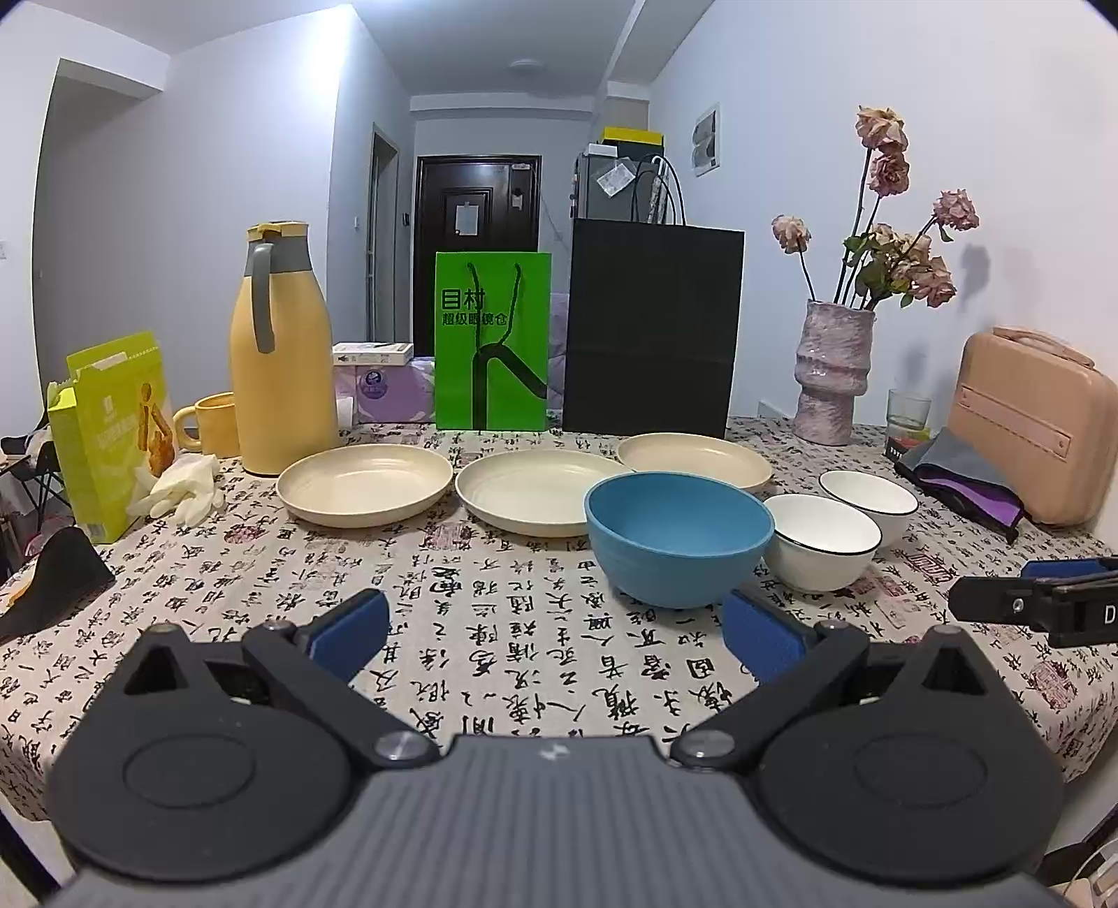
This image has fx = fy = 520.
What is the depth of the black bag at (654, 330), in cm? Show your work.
Actual span ≈ 26.0 cm
Endpoints: (567, 325), (736, 336)
Span in pixels = √((736 - 567)² + (336 - 325)²) = 169 px
Depth = focal length × actual span / span in pixels = 520 × 26.0 / 169 = 80.0 cm
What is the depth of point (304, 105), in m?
2.280
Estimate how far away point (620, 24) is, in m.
2.506
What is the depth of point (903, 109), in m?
0.848
